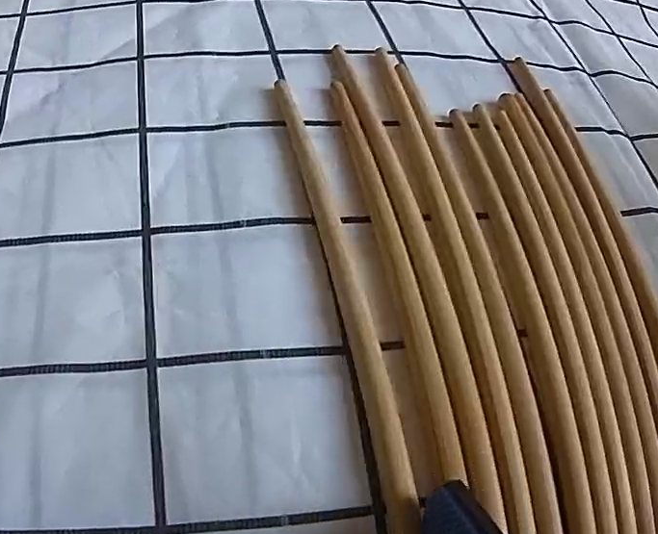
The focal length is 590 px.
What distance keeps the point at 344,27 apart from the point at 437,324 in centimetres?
12.9

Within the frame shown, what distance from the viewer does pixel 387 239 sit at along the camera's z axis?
0.157m

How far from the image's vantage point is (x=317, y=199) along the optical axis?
161 mm

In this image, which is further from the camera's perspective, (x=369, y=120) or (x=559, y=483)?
(x=369, y=120)

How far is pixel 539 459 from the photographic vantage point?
130 mm

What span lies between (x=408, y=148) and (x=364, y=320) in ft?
0.213

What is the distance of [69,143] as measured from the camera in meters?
0.162

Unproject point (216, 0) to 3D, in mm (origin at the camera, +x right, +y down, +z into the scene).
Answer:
(-40, -107, 216)

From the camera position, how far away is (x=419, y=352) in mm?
140

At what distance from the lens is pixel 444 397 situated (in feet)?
0.438

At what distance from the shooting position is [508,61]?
0.226 metres

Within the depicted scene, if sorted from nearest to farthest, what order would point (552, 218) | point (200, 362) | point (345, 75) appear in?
point (200, 362) < point (552, 218) < point (345, 75)

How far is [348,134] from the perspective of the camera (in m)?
0.179

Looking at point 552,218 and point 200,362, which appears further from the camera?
point 552,218

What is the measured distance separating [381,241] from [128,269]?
0.066 metres

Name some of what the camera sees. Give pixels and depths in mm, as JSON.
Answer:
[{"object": "long tan wooden chopsticks", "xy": [526, 292], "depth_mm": 156}]

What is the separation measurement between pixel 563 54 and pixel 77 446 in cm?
24.5

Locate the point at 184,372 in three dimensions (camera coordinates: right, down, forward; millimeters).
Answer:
(-32, 24, 129)
